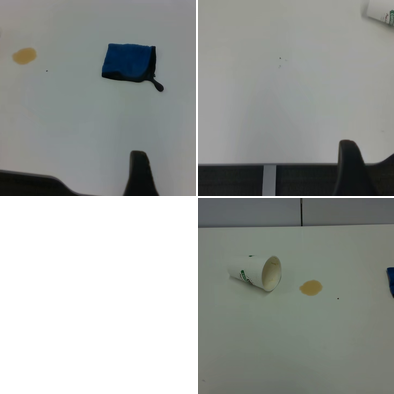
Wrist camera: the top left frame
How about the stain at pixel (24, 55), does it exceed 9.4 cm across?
No
